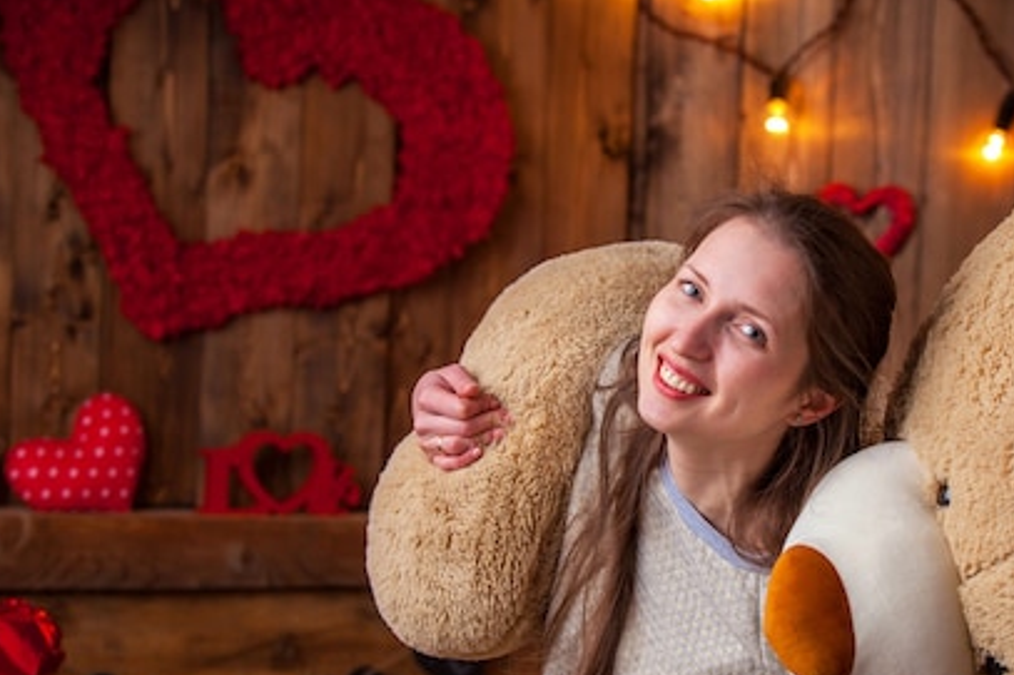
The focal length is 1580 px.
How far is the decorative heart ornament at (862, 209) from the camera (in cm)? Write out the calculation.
Endpoints: (825, 183), (901, 251)
Physical size ≈ 18.3 cm
Apparent size = sqrt((901 - 825)^2 + (251 - 183)^2) = 102 px
Distance = focal length * physical size / apparent size = 1580 * 18.3 / 102 = 283.5 cm
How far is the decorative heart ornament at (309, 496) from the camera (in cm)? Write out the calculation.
Endpoints: (202, 490), (362, 492)
Physical size ≈ 26.8 cm
Apparent size = sqrt((362 - 202)^2 + (492 - 490)^2) = 160 px
Distance = focal length * physical size / apparent size = 1580 * 26.8 / 160 = 264.6 cm
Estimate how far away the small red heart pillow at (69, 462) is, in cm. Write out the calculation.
Endpoints: (7, 452), (145, 451)
Physical size ≈ 21.6 cm
Apparent size = sqrt((145 - 7)^2 + (452 - 451)^2) = 138 px
Distance = focal length * physical size / apparent size = 1580 * 21.6 / 138 = 247.3 cm
